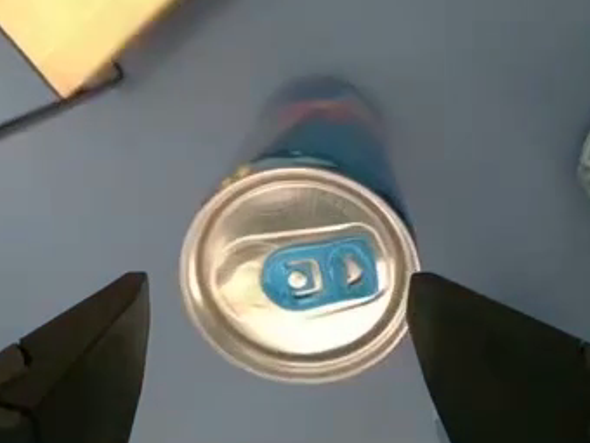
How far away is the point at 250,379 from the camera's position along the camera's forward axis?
11.49 inches

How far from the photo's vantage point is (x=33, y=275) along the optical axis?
0.272 metres

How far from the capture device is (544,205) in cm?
25.1

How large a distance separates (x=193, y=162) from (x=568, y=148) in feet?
0.512

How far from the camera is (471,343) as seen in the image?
0.088m

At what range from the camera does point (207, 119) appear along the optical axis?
0.787 ft

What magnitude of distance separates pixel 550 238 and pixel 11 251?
252 millimetres

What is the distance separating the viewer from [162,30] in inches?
8.88

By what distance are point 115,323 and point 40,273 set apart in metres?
0.217

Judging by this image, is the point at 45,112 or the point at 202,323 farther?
the point at 45,112

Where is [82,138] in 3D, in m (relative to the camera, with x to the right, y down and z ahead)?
(-0.097, -0.038, 0.244)

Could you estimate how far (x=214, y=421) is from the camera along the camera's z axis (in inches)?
11.94

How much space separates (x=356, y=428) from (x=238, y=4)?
21.6 centimetres

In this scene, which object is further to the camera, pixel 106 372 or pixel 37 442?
pixel 106 372

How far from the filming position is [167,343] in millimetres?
285

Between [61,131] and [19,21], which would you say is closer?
[19,21]

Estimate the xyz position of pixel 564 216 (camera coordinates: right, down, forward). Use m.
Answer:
(0.113, -0.003, 0.253)

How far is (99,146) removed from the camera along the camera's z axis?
24.5cm

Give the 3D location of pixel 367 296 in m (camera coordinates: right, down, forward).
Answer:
(0.015, 0.016, 0.122)

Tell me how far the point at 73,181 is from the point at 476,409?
0.215 m

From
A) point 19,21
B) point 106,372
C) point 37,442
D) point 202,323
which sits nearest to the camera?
point 37,442

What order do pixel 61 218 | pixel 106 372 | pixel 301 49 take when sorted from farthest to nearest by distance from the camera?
pixel 61 218 → pixel 301 49 → pixel 106 372

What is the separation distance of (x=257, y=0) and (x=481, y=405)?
18.2 cm
